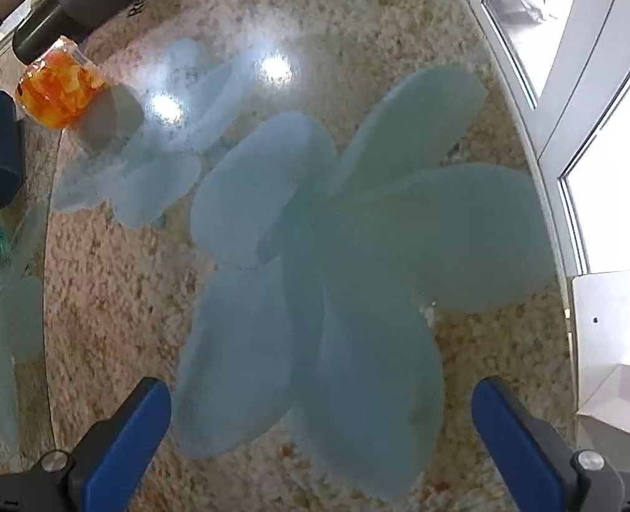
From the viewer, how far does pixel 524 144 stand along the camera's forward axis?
0.17m

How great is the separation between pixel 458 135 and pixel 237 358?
0.16 meters

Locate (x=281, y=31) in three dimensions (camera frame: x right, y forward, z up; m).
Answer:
(-0.024, 0.226, 0.152)

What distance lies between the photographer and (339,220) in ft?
0.61

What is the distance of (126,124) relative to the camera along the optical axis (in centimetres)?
24.9

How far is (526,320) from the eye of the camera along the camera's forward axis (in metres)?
0.15

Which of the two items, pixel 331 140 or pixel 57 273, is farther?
pixel 57 273

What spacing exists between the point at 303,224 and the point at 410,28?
140 mm

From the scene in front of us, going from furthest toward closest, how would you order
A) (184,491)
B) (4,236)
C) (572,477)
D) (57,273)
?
(4,236) → (57,273) → (184,491) → (572,477)

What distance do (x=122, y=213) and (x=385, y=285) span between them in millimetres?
174

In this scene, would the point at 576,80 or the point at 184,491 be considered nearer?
the point at 184,491

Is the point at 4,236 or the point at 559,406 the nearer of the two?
the point at 559,406

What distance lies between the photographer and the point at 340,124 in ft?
0.65

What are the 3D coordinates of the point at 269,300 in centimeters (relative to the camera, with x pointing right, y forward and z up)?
(-2.3, 18.8, -2.2)

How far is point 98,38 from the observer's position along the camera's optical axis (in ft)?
0.98

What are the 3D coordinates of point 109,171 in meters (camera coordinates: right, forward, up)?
(-0.148, 0.243, 0.062)

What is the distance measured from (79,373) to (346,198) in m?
0.21

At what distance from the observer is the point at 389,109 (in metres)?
0.19

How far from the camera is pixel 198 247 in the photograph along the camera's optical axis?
207 mm

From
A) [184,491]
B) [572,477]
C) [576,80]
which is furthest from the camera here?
[576,80]

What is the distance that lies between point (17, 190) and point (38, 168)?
0.122ft

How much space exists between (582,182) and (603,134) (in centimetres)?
17.4

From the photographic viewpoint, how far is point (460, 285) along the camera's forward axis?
16.5cm
